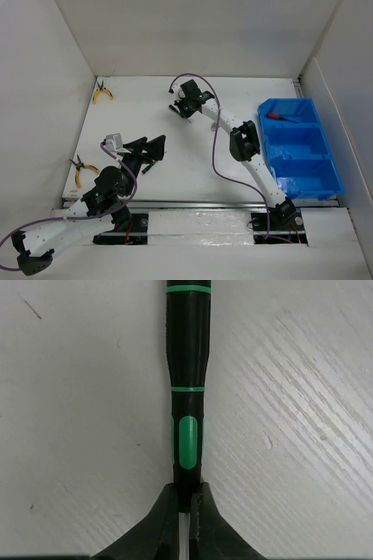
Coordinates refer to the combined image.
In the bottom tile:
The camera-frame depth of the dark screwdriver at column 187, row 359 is 13 cm.
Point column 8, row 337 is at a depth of 14 cm.
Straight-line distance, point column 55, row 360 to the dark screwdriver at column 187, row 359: 5 cm.
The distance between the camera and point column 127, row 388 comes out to 14 cm.
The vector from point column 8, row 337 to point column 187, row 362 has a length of 7 cm.
